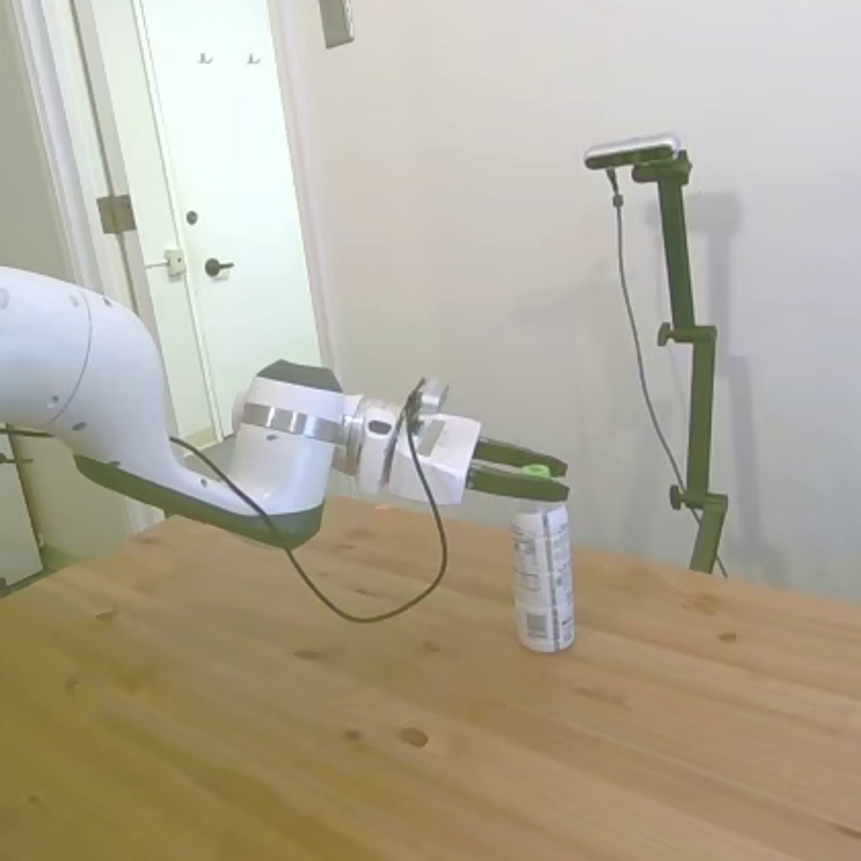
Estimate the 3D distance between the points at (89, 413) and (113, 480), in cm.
6.7
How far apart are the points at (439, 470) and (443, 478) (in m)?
0.009
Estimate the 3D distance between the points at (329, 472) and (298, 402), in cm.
7.7
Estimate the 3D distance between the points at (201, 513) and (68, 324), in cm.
19.9
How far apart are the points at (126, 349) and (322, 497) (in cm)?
25.1
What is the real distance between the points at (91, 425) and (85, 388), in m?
0.034
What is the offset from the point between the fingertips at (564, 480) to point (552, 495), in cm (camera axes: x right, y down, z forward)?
-2.0, 1.0, -3.3
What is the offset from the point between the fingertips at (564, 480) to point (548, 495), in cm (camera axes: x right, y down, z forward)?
-2.4, 1.0, -3.3
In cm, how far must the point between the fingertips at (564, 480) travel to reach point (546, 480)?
4.6
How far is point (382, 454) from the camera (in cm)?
77.5
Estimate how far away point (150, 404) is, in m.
0.628
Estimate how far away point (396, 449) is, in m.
0.770
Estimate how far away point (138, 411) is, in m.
0.619
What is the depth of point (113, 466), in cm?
62.6
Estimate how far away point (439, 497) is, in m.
0.757
